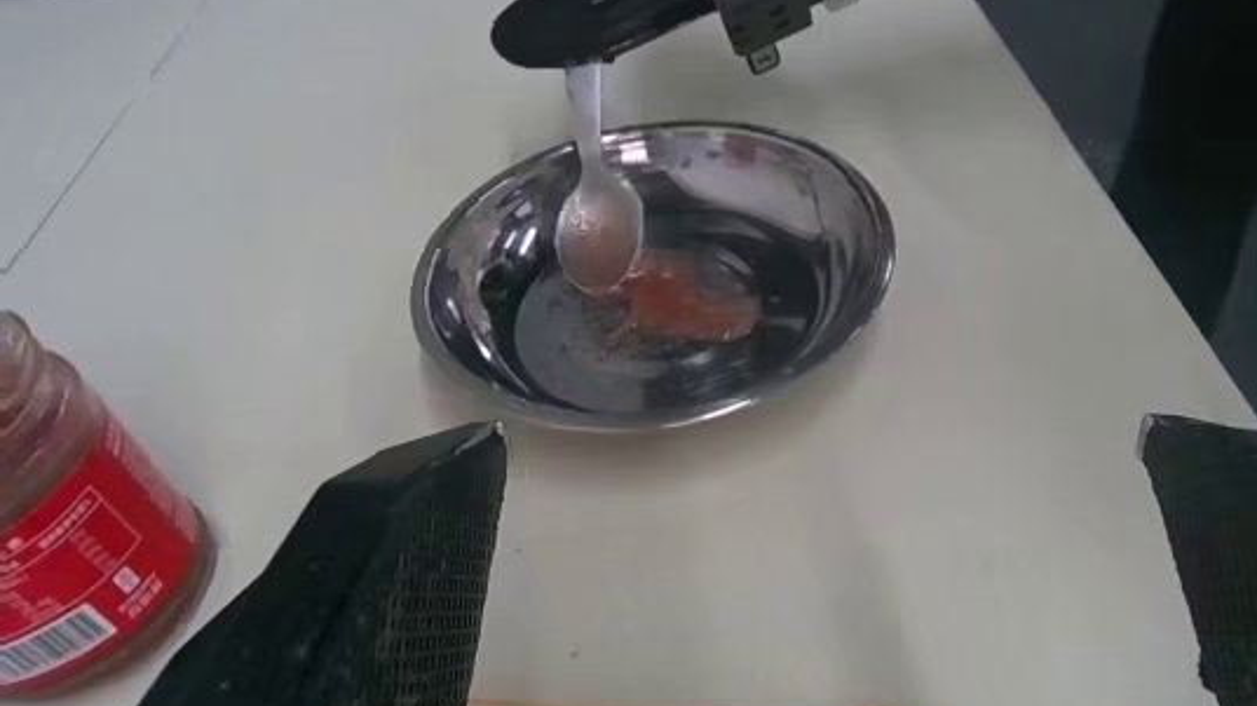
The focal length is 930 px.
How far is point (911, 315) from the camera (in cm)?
27.6
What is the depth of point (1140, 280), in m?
0.280
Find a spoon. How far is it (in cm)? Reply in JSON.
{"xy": [599, 198], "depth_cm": 30.3}
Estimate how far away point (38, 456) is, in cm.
18.1
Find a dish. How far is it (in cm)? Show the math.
Location: (775, 268)
Edge pixels: (413, 276), (889, 276)
Apparent size = 889 − 413 = 476 px
Actual size ≈ 13.7 cm
Depth = focal length × actual size ÷ apparent size = 930 × 13.7 ÷ 476 = 26.8 cm
